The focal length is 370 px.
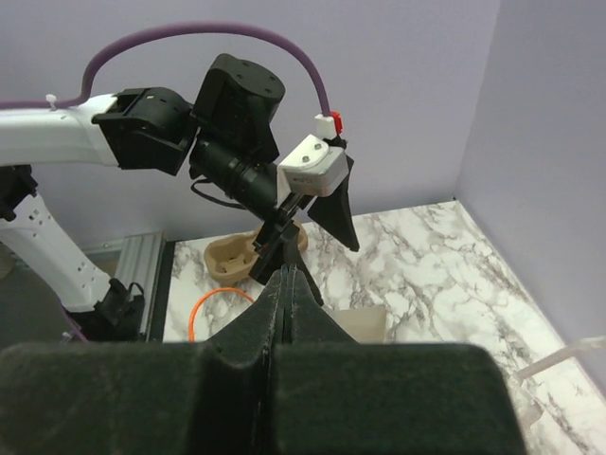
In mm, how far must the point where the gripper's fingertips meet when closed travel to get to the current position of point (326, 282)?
632

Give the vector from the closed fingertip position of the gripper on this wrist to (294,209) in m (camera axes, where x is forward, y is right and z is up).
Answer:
(0.237, -0.006, 0.041)

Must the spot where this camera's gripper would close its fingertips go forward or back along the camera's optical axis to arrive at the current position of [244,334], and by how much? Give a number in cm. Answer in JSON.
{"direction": "back", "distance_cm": 6.5}

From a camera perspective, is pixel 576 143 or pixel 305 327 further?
pixel 576 143

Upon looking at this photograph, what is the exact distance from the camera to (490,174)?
2.635 ft

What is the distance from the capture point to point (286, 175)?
313 mm

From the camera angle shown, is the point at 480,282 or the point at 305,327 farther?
the point at 480,282

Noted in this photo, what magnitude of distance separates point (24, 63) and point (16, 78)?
3.3 centimetres

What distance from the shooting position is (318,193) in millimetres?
316

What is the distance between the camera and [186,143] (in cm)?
36.1

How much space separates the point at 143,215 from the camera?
2.873 feet

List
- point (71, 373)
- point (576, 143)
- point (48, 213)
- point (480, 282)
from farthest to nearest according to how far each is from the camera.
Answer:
point (480, 282)
point (576, 143)
point (48, 213)
point (71, 373)

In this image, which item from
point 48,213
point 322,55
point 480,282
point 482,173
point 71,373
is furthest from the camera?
point 482,173

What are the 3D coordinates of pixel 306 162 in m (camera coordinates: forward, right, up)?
(0.302, 0.001, 0.054)

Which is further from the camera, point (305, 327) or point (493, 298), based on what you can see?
point (493, 298)

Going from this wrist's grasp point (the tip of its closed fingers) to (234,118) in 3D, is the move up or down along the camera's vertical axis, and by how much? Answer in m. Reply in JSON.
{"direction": "up", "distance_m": 0.122}

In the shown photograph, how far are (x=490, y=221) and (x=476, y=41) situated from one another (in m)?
0.375

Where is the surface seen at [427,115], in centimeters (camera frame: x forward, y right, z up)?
(80.7, 26.6, 24.9)

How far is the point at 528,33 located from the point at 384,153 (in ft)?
1.119

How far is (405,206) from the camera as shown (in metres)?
0.976

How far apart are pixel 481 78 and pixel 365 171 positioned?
12.09 inches

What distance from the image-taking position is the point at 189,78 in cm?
68.1

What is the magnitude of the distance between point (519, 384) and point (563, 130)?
1.352 ft

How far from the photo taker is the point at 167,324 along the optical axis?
722 mm

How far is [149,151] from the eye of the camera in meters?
0.353

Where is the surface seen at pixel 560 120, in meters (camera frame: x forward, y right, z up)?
(0.593, 0.411, 0.175)

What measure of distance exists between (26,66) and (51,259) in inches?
14.10
